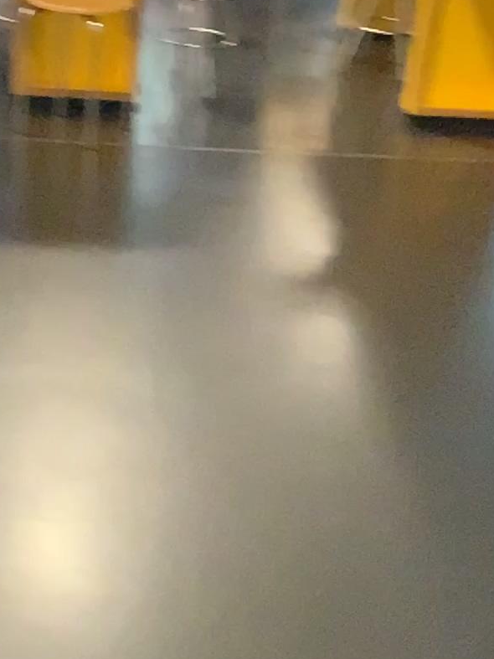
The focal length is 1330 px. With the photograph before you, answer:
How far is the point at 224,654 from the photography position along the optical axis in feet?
7.07

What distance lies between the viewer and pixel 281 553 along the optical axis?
244cm

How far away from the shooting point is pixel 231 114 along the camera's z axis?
4.97m

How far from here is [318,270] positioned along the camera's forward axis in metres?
3.71

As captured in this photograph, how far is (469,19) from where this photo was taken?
4.99m

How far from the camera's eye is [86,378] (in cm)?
298

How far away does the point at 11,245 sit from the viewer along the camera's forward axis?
11.9 ft

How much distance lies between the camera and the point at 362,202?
4.25 metres

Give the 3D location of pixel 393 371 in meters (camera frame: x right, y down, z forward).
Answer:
(0.35, 0.10, 3.18)

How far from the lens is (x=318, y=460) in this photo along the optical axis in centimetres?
277
